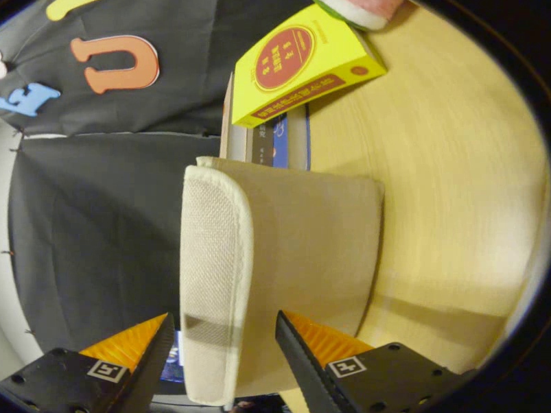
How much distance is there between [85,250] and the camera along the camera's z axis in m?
0.71

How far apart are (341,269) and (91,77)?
0.91 meters

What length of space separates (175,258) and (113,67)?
0.89m

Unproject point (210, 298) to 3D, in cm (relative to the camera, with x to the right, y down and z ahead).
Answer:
(-3.6, 6.1, 11.4)

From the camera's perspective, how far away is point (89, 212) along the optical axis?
0.73 m

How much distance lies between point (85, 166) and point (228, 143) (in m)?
0.84

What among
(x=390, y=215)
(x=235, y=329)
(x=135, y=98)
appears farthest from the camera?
(x=135, y=98)

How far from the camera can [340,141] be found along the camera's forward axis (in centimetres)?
26.7

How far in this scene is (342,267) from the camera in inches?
6.53

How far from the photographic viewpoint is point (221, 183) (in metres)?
0.12

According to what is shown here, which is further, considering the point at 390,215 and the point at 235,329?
the point at 390,215

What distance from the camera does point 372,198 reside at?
0.600ft

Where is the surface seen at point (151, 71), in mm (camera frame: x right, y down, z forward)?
(-346, -494, 476)

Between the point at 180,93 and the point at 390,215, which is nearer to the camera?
the point at 390,215

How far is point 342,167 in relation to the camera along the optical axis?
26.0 centimetres

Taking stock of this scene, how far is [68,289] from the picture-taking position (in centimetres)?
65.2

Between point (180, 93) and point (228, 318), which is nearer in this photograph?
point (228, 318)

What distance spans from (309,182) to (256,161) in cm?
23.2

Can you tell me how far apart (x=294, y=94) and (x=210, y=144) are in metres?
0.71

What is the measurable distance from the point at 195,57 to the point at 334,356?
0.70 meters

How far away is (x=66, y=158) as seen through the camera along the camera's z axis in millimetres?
688

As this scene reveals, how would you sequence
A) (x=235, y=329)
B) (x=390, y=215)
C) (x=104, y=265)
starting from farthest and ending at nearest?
(x=104, y=265) → (x=390, y=215) → (x=235, y=329)

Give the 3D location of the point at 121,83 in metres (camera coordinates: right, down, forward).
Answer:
(-0.485, -0.506, 0.500)
